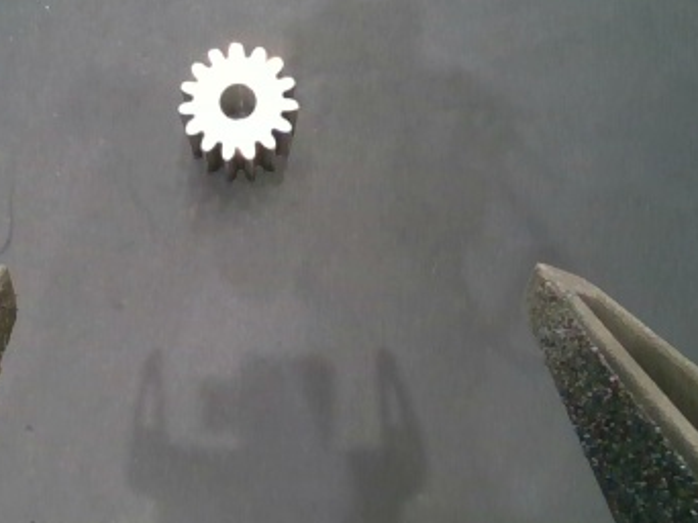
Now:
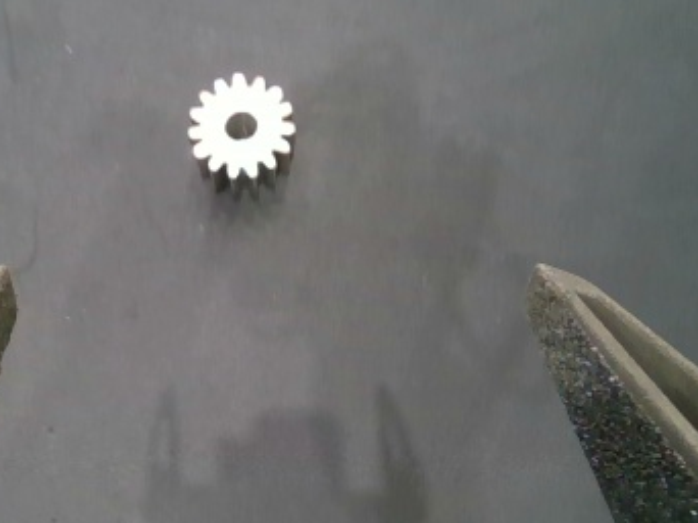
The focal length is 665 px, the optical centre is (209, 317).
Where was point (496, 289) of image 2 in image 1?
[510, 283]
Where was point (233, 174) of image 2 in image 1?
[228, 155]
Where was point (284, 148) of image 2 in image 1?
[285, 126]
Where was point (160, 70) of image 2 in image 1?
[147, 32]
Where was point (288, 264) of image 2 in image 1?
[286, 252]
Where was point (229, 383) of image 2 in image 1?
[221, 380]
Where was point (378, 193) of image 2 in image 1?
[386, 175]
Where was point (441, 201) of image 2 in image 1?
[454, 185]
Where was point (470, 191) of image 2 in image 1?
[486, 175]
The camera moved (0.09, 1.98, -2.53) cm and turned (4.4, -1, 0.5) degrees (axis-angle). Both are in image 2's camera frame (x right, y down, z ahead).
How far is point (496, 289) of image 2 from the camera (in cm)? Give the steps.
Same point in image 1: (510, 283)
Lens distortion: small
With the camera's turn undone = (510, 283) rotated by (-4.4, 1, -0.5) degrees = (524, 331)
Shift in y = 331 - 289 = 42 px
Pixels from centre = 331 - 317 = 14 px
Depth = (focal length · move down - pixels from centre · move ahead) / shift = (665 · 1.98 - 14 · (-2.53)) / 42 = (1316.7 - (-35.42)) / 42 = 1352.12 / 42 = 32.2 cm
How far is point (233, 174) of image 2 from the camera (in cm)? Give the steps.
Same point in image 1: (228, 155)
Lens distortion: small
With the camera's turn undone = (228, 155) rotated by (-4.4, 1, -0.5) degrees = (238, 208)
Shift in y = 208 - 174 = 34 px
Pixels from centre = 208 - 317 = -109 px
Depth = (focal length · move down - pixels from centre · move ahead) / shift = (665 · 1.98 - (-109) · (-2.53)) / 34 = (1316.7 - 275.77) / 34 = 1040.93 / 34 = 30.6 cm
